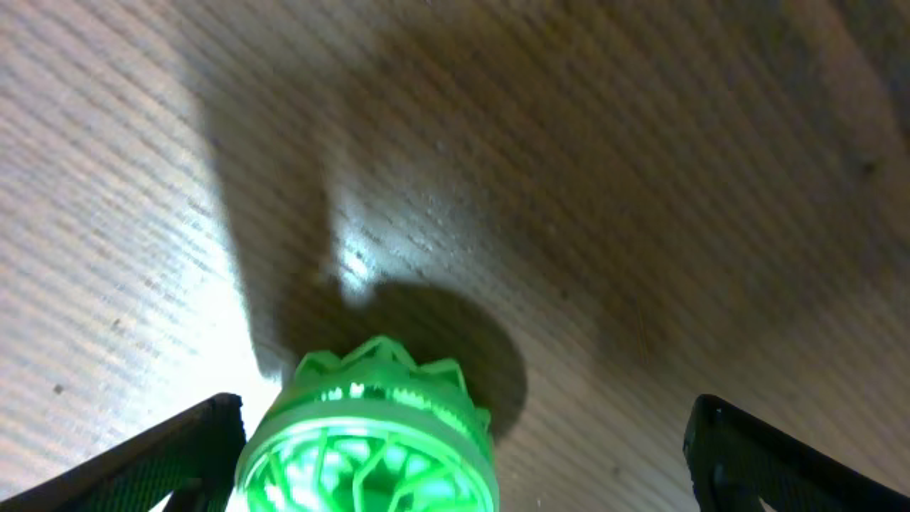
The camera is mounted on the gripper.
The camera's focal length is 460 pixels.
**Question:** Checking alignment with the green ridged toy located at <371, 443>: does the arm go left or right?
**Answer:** left

